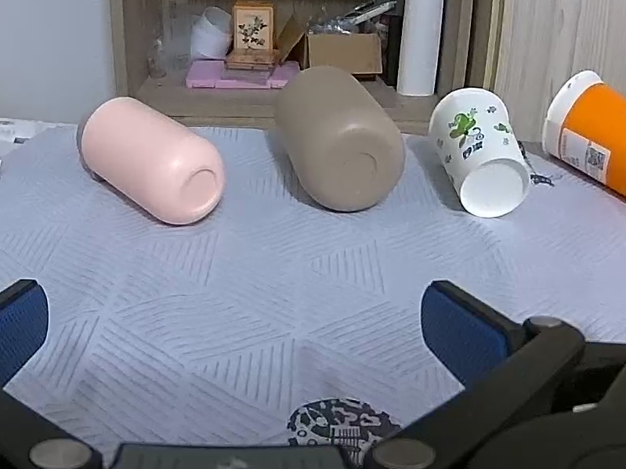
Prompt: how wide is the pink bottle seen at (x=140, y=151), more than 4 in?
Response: no

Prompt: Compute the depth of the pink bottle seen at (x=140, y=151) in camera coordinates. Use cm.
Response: 37.1 cm

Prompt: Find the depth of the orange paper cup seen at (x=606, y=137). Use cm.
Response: 39.6 cm

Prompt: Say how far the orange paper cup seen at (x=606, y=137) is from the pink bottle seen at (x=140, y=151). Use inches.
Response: 14.1 in

